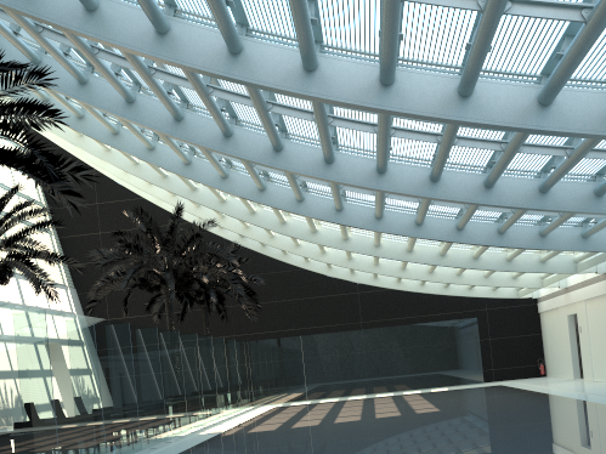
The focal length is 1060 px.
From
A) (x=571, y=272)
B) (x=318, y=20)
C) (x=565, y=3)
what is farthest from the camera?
(x=571, y=272)

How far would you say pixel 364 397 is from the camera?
1611 inches

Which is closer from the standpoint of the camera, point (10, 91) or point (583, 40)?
point (583, 40)

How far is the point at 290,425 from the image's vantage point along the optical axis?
26.1 meters

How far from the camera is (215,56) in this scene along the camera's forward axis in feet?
44.1

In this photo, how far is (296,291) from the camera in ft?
144

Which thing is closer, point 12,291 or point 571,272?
point 571,272

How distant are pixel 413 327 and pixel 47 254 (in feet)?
64.6

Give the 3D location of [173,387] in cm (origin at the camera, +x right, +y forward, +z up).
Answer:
(-318, 2555, -393)

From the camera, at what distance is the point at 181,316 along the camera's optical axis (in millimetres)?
42968

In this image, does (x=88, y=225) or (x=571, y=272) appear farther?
(x=88, y=225)

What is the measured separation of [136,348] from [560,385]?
16155 mm

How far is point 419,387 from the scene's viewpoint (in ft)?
137

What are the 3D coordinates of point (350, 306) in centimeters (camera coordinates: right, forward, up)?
(196, 4380, -331)

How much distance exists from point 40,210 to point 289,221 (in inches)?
311

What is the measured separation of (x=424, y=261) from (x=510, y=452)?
17252 mm

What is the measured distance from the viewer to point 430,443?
16.6 meters

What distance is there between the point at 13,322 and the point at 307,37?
5882mm

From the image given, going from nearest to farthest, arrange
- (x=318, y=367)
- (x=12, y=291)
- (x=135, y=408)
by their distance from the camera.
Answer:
(x=135, y=408) < (x=12, y=291) < (x=318, y=367)

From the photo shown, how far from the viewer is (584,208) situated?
746 inches

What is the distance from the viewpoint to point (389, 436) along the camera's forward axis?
1910 centimetres

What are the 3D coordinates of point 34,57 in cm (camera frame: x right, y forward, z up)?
(-488, 1960, 304)

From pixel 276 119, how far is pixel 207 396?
570 inches
